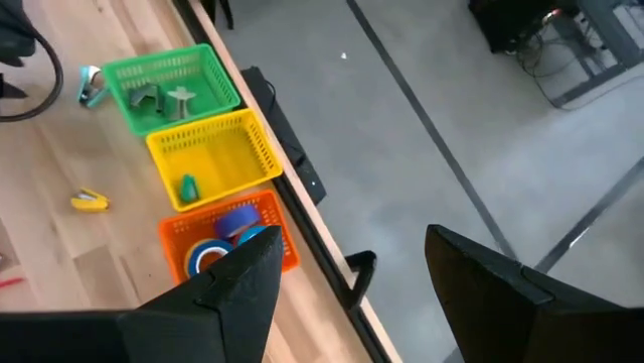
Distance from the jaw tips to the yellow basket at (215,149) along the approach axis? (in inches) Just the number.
15.6
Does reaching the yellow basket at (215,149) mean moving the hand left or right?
left
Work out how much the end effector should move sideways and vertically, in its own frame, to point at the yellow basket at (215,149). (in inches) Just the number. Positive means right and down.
(-7.3, 3.0)
